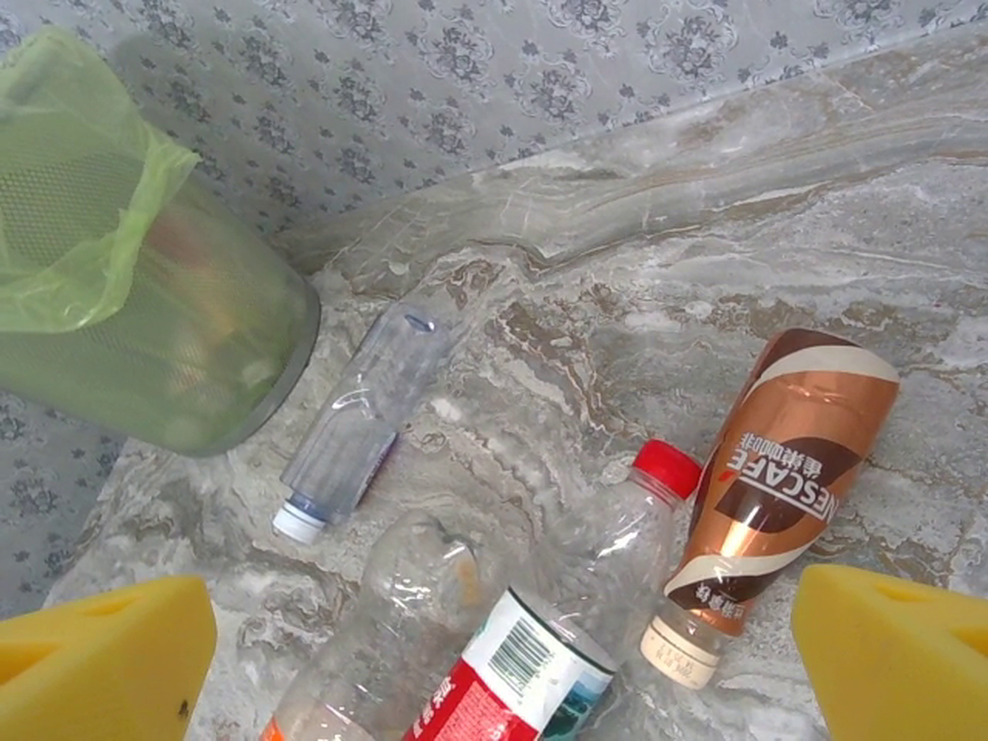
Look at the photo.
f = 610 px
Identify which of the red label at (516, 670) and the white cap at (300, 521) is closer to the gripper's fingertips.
The red label.

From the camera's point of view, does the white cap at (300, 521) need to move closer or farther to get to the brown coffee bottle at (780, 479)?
Closer.

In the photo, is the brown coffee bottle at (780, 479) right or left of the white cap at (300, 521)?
Right.

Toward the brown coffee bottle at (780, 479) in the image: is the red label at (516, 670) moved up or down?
Up.

